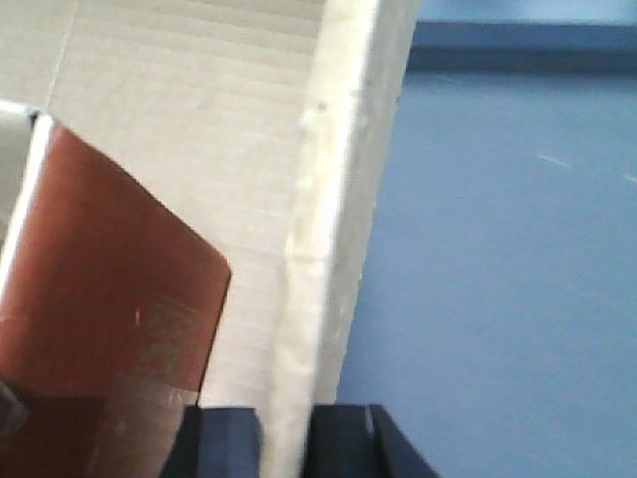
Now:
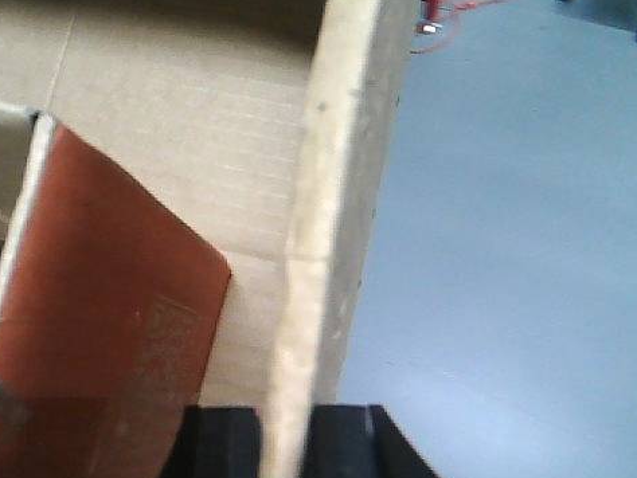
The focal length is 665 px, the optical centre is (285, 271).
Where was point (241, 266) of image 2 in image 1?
[241, 265]
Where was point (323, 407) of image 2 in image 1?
on the gripper
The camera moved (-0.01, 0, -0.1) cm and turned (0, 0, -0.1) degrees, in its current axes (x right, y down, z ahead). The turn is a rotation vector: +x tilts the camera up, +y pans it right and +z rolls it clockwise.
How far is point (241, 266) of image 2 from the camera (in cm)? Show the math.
Same point in image 1: (241, 265)
Lens distortion: small
With the camera's turn undone = (241, 265) rotated by (0, 0, 0.1) degrees = (241, 265)
Shift in y = 265 - 266 = -1 px, too small to triangulate
Depth by eye ~ 28.4 cm
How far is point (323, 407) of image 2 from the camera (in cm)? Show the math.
Same point in image 1: it moves with the camera, so can't triangulate
Depth by eye ~ 10.7 cm
